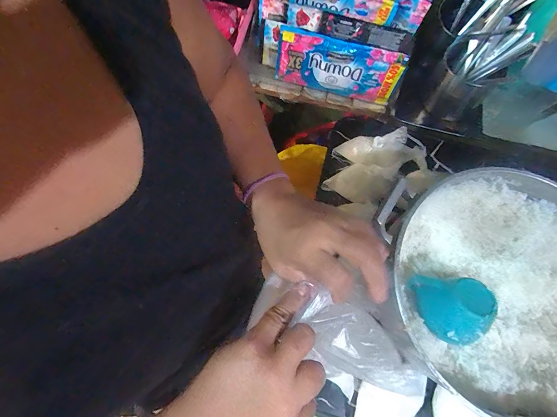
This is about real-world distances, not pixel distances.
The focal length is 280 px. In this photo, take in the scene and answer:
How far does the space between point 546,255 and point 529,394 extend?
183mm

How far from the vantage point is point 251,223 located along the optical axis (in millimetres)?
362

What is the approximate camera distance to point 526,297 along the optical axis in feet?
1.26

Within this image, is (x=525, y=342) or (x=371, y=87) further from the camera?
(x=371, y=87)

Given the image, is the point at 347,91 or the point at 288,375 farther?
the point at 347,91

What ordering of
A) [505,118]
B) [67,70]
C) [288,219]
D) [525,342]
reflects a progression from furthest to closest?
[505,118]
[525,342]
[288,219]
[67,70]

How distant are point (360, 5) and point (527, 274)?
501mm

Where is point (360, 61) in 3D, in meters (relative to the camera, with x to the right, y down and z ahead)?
(0.149, -0.265, 0.509)

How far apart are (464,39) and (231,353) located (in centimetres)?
64.9

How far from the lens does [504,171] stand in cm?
38.6

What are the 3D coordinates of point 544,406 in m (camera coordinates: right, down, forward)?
(0.310, 0.230, 0.327)

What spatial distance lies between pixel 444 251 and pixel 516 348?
0.481 feet

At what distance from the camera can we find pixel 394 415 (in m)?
0.42

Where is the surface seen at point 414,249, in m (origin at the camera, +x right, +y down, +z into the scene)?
(0.207, 0.062, 0.428)

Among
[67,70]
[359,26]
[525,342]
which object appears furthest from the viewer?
[359,26]

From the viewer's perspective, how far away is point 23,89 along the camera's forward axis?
0.428ft

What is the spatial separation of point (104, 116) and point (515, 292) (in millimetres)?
511

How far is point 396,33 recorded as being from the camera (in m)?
0.51

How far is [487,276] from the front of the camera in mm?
405

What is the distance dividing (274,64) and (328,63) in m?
0.12

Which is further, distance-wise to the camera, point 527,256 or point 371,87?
point 371,87

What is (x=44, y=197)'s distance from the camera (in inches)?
5.62

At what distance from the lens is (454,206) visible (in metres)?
0.43
